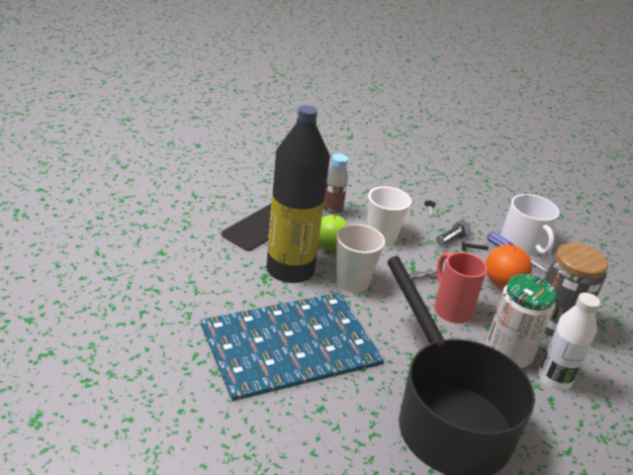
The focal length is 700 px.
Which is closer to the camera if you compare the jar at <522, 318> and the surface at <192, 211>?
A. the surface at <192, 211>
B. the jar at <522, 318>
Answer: B. the jar at <522, 318>
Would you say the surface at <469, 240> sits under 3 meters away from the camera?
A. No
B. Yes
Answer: B. Yes
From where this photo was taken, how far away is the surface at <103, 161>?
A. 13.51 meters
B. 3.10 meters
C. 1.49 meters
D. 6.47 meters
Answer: C. 1.49 meters
